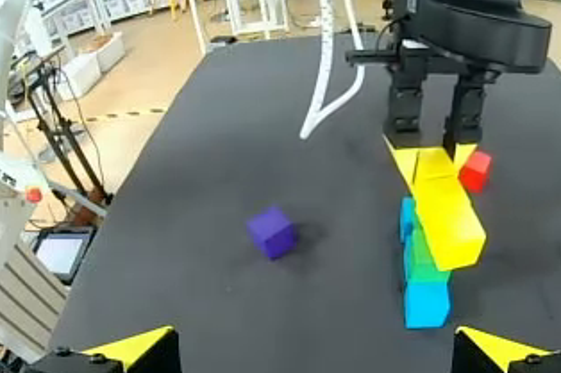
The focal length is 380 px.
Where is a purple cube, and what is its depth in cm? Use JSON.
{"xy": [272, 231], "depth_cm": 32.9}
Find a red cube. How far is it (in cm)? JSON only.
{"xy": [474, 174], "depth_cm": 37.3}
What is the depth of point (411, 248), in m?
0.284
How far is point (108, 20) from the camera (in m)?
3.549
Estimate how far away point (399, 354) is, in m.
0.271
